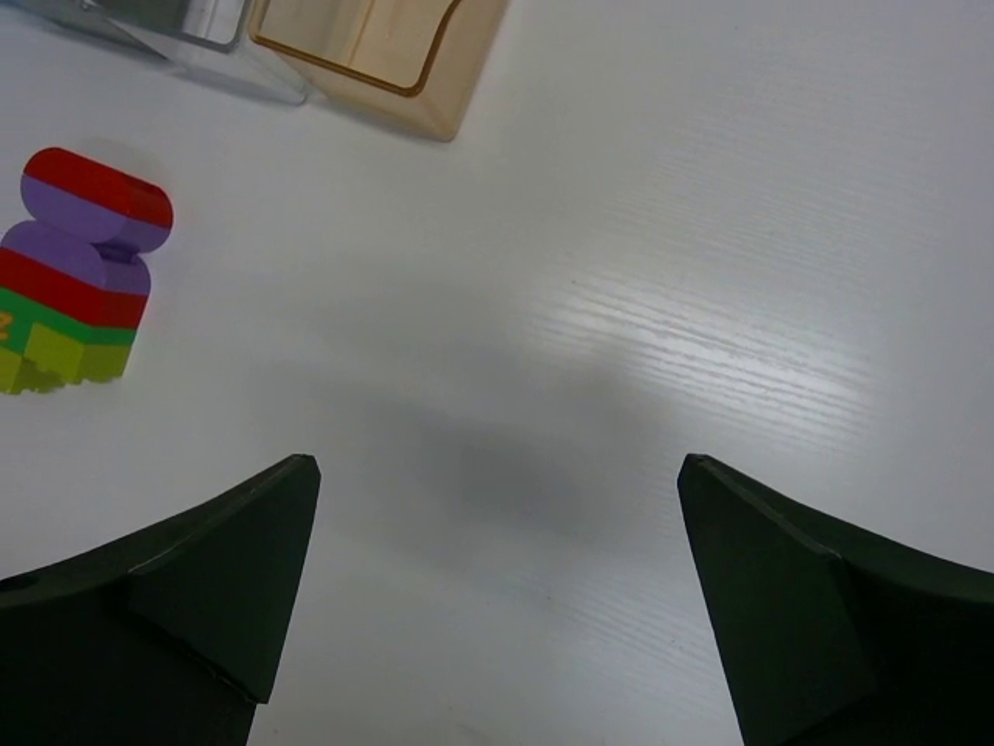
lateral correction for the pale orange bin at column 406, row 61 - left
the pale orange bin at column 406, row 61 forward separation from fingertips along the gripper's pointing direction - 23.4 cm
